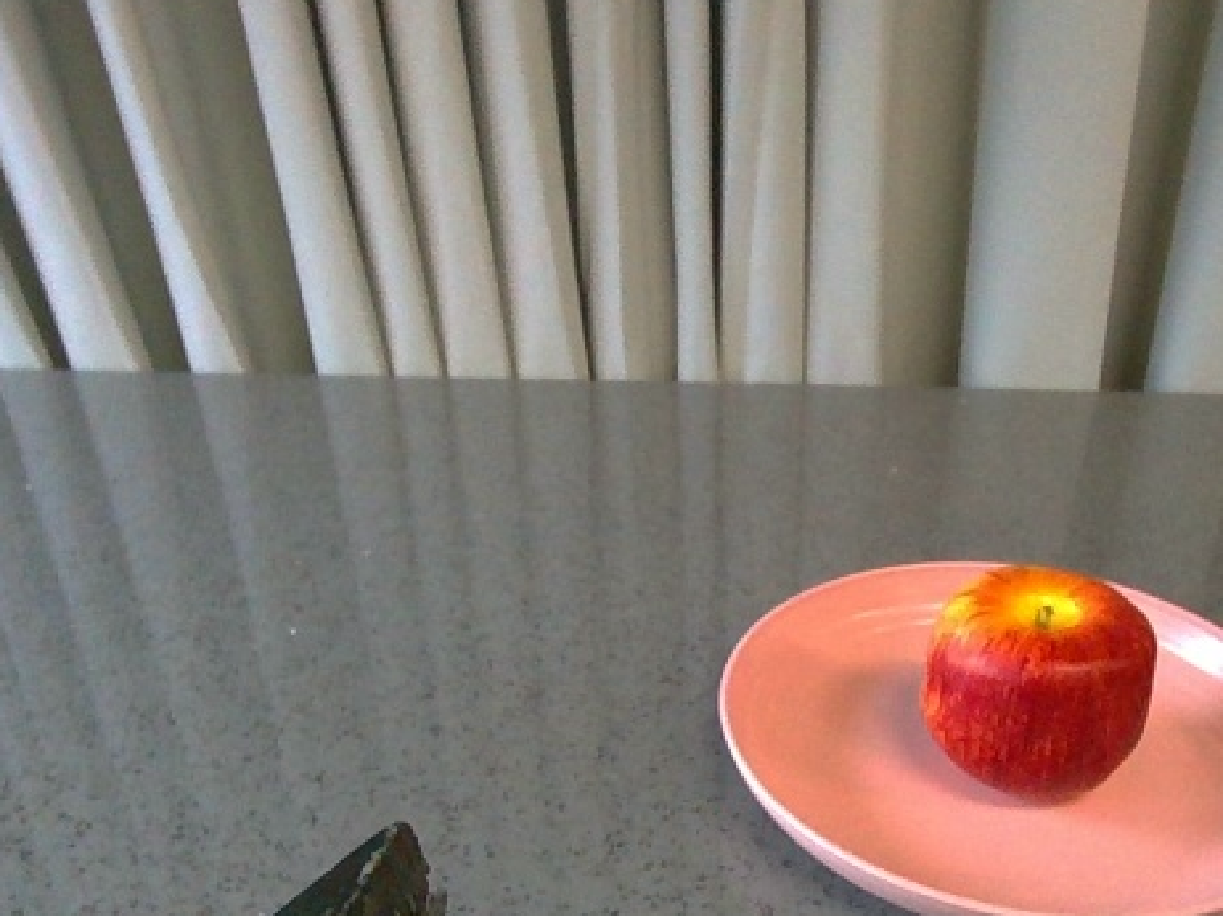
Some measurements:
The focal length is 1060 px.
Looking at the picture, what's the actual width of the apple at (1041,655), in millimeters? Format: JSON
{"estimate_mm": 67}
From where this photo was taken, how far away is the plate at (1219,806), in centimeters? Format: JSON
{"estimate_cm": 33.5}
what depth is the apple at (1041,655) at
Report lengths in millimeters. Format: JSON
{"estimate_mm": 304}
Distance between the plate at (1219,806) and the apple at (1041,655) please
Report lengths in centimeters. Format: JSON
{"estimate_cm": 8.7}
